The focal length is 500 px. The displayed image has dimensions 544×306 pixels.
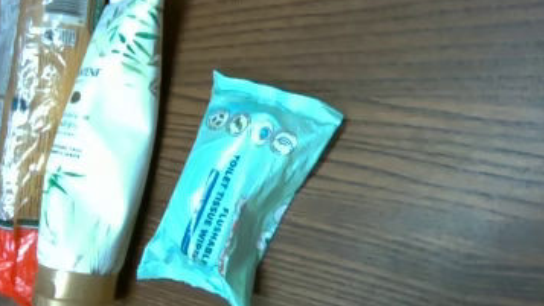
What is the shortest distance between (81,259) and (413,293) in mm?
187

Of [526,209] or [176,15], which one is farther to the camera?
[176,15]

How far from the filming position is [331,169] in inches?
10.65

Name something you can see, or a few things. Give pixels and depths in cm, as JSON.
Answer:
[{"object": "teal pouch", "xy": [236, 189], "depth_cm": 26.3}]

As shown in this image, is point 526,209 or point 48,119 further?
point 48,119

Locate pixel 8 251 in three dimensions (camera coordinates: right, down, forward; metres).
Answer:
(-0.168, 0.063, 0.312)

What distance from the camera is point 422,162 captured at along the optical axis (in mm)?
250

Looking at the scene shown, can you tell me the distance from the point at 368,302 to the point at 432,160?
8.0 cm

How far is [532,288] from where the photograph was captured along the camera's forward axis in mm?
222

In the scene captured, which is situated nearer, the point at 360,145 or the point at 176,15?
the point at 360,145

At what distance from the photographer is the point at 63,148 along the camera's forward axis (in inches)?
11.82

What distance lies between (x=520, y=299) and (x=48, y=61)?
308 millimetres

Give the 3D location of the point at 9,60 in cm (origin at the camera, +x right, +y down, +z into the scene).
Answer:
(-17.3, -6.1, 33.0)

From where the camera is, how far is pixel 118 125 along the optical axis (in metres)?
0.300

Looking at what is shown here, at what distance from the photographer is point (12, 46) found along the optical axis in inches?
13.00

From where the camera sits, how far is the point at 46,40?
1.072 feet

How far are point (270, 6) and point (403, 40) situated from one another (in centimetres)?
8.4

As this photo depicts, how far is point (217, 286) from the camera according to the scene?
0.894ft
